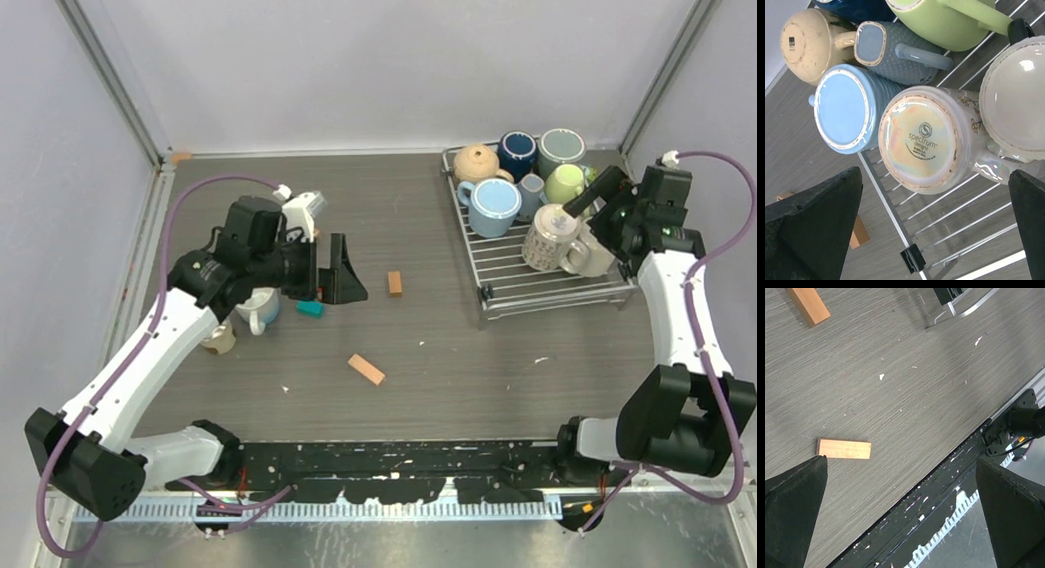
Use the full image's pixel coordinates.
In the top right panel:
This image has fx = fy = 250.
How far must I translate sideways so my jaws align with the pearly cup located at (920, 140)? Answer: Left: 0.5 inches
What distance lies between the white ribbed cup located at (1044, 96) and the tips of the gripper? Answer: 3.5 inches
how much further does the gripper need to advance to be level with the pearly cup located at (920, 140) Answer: 1.8 inches
